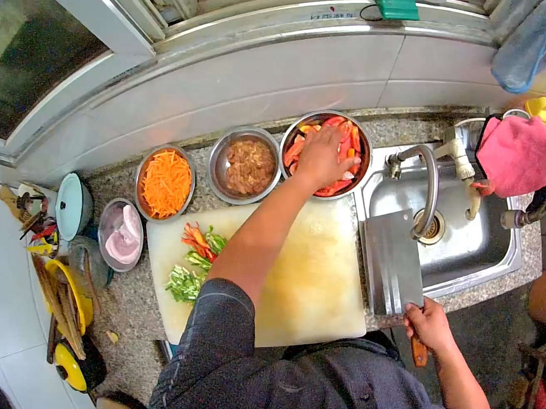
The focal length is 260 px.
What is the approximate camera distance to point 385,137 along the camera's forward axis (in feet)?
1.914

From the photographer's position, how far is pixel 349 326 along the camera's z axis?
53.3 cm

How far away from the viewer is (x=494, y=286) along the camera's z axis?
48.1 centimetres

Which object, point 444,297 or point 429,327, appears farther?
point 444,297

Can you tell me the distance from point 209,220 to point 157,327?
14.94 inches

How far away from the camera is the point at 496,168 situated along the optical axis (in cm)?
35.5

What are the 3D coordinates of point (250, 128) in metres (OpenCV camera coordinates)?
(-0.057, -0.178, 0.589)

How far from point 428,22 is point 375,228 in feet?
1.362

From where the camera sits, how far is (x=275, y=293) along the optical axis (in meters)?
0.566

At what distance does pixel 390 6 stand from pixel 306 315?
0.607 meters

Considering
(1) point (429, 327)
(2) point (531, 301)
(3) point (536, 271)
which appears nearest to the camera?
(1) point (429, 327)

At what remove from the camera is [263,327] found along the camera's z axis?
555 millimetres

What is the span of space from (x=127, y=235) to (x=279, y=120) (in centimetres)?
53.7

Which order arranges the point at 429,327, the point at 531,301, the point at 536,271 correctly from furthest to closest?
the point at 531,301
the point at 536,271
the point at 429,327

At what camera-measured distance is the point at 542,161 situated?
0.242 meters

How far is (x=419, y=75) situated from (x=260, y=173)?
1.614ft

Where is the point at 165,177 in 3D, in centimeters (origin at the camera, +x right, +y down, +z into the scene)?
(-28.1, -6.7, 61.9)

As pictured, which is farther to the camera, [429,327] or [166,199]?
[166,199]

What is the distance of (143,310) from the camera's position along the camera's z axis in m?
0.670

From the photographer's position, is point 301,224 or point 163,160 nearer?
point 301,224

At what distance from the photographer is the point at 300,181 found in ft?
1.493

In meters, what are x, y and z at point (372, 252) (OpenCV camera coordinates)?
(0.201, 0.100, 0.491)

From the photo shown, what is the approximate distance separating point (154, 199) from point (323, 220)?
1.441 ft
